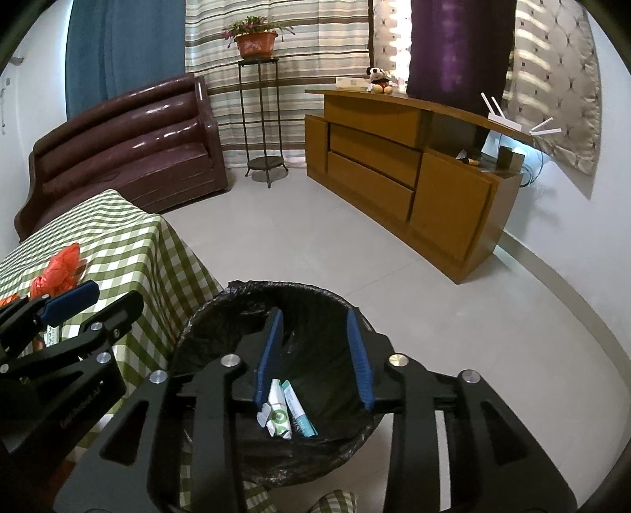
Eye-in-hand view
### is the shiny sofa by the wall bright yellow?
no, it's dark maroon

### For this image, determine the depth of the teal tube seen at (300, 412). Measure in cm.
25.4 cm

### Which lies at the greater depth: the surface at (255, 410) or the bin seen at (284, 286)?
The bin seen at (284, 286)

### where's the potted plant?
it's on top of the tall black metal stand.

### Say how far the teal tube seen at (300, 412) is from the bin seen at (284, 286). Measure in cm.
16.2 cm

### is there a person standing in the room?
no, nobody's there

